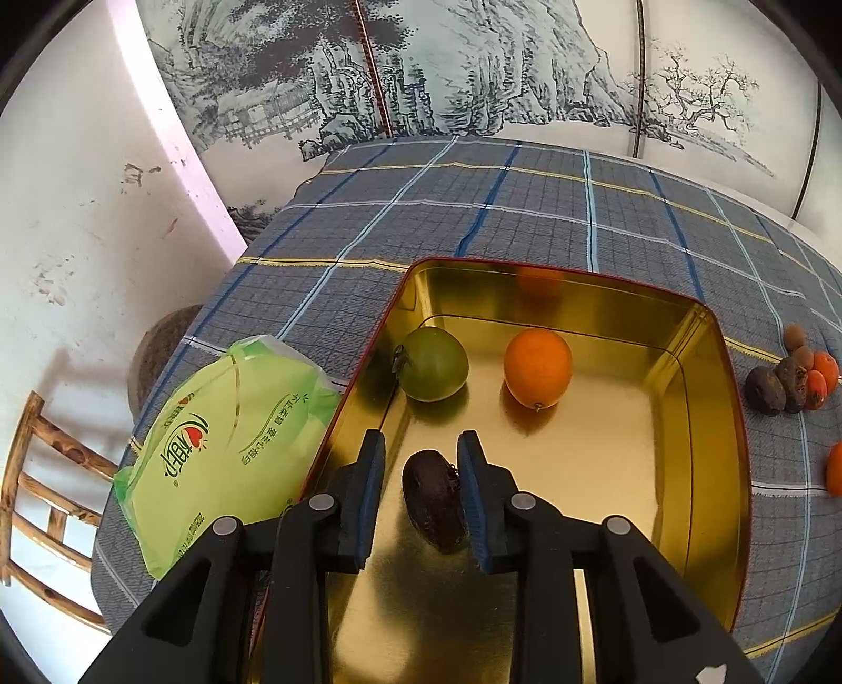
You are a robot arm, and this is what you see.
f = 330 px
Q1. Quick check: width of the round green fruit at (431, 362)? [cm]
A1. 3.5 cm

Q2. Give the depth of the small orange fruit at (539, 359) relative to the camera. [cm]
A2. 14.0 cm

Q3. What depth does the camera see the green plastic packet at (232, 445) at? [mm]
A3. 112 mm

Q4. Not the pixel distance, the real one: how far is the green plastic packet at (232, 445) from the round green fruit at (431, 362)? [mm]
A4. 95 mm

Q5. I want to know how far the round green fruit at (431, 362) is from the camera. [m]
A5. 0.150 m

